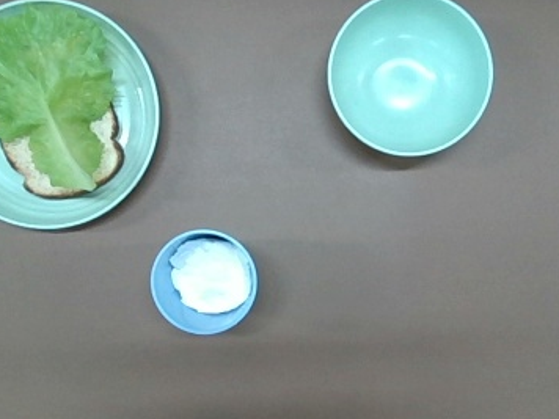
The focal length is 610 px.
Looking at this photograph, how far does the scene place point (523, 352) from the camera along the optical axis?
54.9 cm

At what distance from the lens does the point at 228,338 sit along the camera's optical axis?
0.553 metres

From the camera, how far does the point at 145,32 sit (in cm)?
55.9

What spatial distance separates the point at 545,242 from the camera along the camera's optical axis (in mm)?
551

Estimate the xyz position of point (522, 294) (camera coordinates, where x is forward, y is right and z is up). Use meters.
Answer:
(0.550, 0.222, -0.078)

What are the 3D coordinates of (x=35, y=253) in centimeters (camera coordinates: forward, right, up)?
(55.7, -22.3, -4.1)

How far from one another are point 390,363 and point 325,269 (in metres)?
0.105

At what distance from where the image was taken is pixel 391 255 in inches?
21.75

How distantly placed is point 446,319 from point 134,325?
0.287m

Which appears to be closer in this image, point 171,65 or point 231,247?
point 231,247

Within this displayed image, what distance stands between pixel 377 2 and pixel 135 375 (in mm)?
389

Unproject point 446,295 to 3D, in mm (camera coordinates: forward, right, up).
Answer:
(551, 153, -79)

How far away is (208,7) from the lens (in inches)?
22.01

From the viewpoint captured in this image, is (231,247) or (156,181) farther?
(156,181)

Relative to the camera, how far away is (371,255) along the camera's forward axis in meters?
0.553

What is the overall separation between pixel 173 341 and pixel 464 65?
35.4cm

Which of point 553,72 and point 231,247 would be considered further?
point 553,72

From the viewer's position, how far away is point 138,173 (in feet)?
1.744

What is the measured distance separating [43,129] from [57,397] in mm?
244

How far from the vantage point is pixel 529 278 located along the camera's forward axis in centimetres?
55.0

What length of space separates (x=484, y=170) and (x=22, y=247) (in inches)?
16.80
